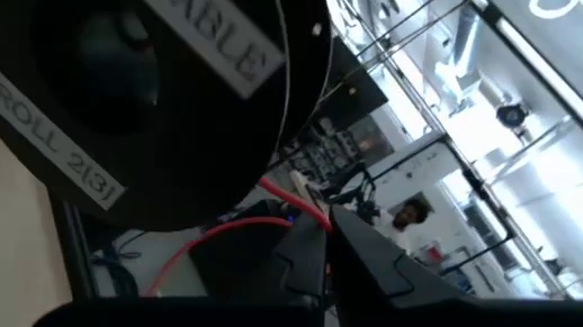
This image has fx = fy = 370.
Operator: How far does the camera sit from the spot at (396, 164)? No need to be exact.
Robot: 382 centimetres
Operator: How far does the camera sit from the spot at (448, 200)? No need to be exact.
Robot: 369 centimetres
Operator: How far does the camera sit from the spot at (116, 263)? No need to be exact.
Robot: 160 centimetres
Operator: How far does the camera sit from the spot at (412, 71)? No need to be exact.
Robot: 445 centimetres
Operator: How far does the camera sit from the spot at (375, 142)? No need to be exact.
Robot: 407 centimetres
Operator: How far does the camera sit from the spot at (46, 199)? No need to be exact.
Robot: 45 centimetres
